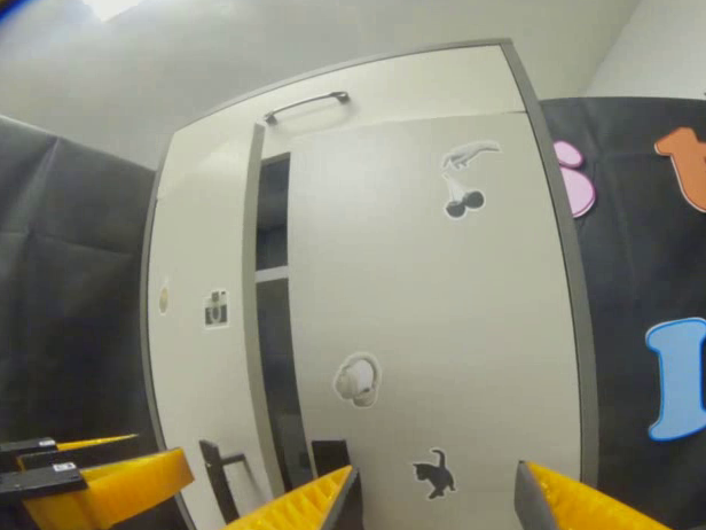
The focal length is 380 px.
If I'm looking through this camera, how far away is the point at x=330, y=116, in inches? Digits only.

17.1

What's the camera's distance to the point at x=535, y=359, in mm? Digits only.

269

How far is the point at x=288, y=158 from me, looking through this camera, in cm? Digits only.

44.6

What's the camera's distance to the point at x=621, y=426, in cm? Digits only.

52.7

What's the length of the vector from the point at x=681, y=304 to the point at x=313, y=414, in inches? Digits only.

28.8

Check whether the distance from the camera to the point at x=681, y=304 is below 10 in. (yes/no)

No

